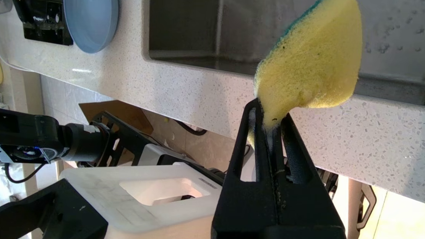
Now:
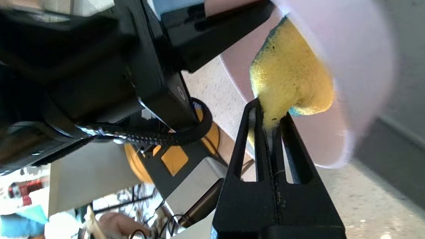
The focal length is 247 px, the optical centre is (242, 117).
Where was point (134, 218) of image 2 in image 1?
out of view
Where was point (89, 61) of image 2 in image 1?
out of view
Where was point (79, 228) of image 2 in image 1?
out of view
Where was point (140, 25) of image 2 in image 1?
out of view
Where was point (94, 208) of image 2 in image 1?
out of view
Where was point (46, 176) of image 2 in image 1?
out of view
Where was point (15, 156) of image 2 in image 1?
out of view
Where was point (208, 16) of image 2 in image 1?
out of view
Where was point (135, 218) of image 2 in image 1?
out of view
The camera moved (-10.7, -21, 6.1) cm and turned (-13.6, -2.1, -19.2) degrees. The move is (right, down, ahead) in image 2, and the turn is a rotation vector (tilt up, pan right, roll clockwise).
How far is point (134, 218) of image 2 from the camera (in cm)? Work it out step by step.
In image 1: out of view, so can't triangulate
Depth by eye ≈ 188.9 cm
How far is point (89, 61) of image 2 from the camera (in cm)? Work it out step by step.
In image 1: out of view, so can't triangulate
Depth by eye ≈ 14.0 cm
